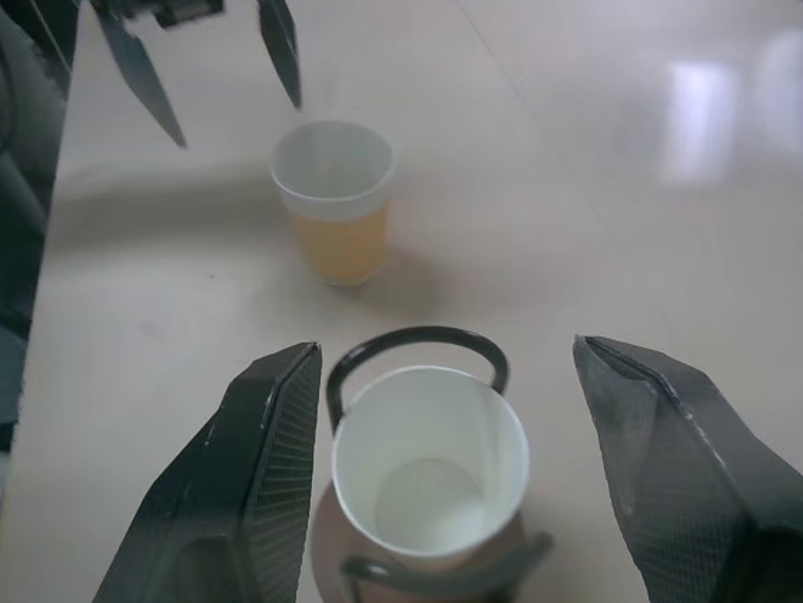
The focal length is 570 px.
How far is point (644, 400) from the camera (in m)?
0.076
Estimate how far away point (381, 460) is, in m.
0.274
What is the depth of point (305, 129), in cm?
33.6
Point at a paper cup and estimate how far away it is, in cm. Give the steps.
Location: (334, 168)
Edges: (321, 275), (337, 122)
Size in the image = sqrt((337 - 321)**2 + (275 - 122)**2) = 154 px
Actual size ~ 9.5 cm
Depth = focal length * actual size / size in the image = 570 * 9.5 / 154 = 35.2 cm
